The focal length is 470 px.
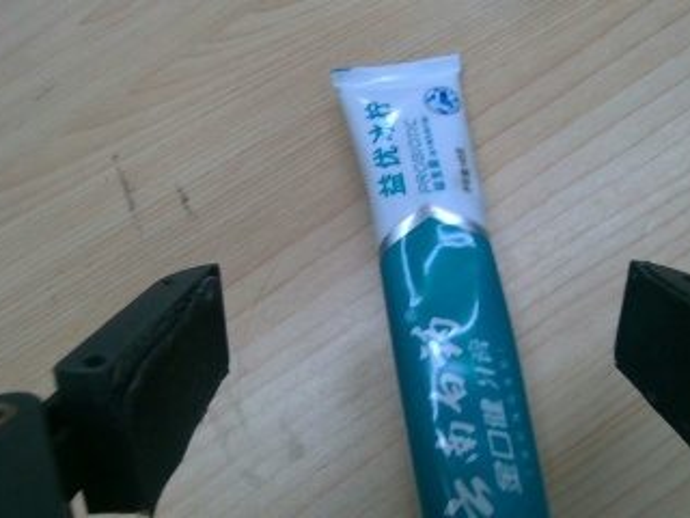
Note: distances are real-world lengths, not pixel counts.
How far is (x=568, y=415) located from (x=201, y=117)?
0.566 feet

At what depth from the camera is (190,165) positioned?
0.190 meters

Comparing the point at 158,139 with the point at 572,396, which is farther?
the point at 158,139

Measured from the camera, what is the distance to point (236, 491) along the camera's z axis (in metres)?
0.149

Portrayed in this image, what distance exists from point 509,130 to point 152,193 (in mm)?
139

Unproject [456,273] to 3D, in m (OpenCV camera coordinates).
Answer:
(0.031, 0.004, 0.129)

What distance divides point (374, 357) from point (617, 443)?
7.3 centimetres

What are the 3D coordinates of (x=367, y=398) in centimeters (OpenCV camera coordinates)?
(0.7, 4.3, 14.6)

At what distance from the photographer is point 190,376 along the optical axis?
81mm

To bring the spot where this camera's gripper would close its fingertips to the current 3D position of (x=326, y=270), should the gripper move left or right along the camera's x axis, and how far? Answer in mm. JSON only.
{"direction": "left", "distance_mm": 23}

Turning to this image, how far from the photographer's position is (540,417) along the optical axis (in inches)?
5.17

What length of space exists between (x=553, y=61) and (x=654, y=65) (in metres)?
0.033

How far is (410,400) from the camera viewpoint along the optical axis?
0.121 meters

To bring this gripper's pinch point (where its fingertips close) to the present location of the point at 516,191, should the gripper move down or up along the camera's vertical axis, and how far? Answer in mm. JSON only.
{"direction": "up", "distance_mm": 30}

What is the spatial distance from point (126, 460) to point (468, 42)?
0.562 feet

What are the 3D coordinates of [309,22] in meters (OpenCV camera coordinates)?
(-0.014, -0.098, 0.195)

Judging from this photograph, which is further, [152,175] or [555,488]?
[152,175]

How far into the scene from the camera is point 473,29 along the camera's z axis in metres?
0.174

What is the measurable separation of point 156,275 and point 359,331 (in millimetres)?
81

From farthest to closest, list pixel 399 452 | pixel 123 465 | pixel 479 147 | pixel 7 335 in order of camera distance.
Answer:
pixel 7 335 → pixel 479 147 → pixel 399 452 → pixel 123 465

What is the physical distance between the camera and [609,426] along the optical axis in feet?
0.413

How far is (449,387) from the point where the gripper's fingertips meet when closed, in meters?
0.027

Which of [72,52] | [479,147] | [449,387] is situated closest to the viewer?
[449,387]

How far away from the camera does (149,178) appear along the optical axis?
0.193m

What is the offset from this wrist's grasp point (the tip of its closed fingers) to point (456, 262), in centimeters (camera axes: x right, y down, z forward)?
(1.5, -0.7, 1.7)

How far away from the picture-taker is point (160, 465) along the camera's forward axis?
71 mm
